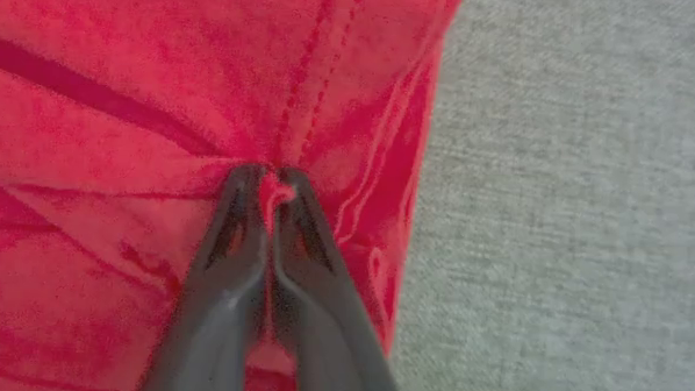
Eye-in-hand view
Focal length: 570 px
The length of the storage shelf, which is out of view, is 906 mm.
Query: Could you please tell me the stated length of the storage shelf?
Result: The storage shelf's stated length is 906 mm.
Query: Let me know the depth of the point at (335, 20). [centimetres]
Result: 9.4
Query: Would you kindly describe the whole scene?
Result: A dark two-fingered gripper is pinching a piece of wrinkled red fabric with visible lines of stitching. The fabric lies beside a plain grey woven surface that fills the right side of the view.
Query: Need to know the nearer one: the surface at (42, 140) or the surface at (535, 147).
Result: surface at (42, 140)
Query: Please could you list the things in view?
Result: Red stitched fabric, dark gripper fingers, grey woven surface.
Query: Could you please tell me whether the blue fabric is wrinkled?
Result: It's wrinkled, but red, not blue.
